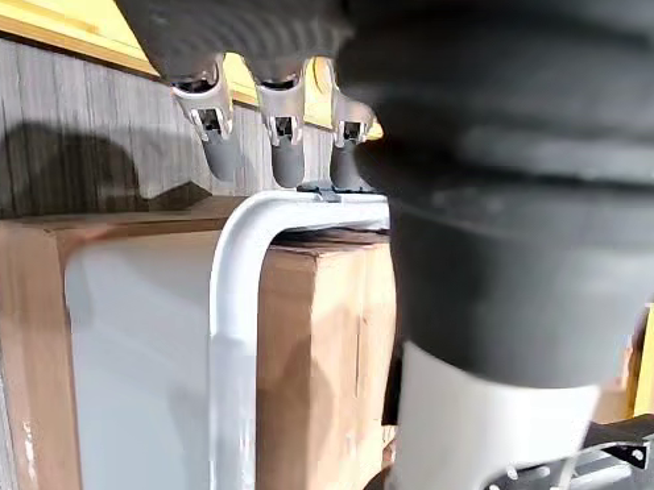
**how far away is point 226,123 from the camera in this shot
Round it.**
15 cm

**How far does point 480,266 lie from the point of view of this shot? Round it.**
6 cm

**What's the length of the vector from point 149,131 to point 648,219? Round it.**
73 cm

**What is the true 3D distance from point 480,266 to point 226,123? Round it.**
12 cm

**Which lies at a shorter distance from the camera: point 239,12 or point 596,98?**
Point 596,98

